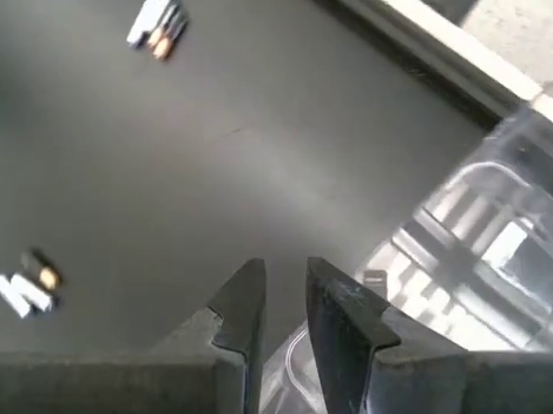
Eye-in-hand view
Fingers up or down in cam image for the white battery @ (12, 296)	Down
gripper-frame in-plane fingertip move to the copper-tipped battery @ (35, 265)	19.5 cm to the left and 10.6 cm down
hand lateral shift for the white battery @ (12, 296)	21.3 cm to the left
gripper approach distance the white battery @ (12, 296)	18.7 cm
